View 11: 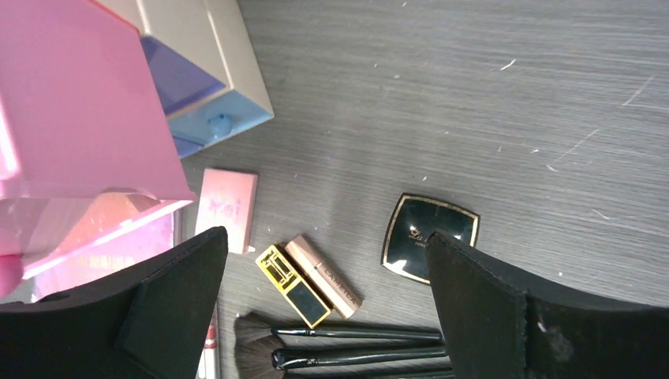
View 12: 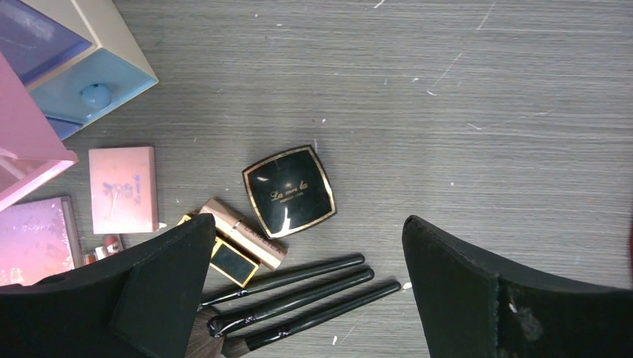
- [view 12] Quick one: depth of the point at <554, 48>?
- approximately 27.7 cm
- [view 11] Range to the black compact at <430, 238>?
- approximately 14.2 cm
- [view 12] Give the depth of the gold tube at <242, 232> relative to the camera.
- approximately 26.5 cm
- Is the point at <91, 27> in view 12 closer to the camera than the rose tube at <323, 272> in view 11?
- yes
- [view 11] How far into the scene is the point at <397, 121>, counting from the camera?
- approximately 29.2 cm
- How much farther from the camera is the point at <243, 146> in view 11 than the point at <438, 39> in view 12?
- 4.9 cm
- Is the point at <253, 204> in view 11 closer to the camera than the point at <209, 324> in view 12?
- no
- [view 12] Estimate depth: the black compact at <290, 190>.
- approximately 26.1 cm
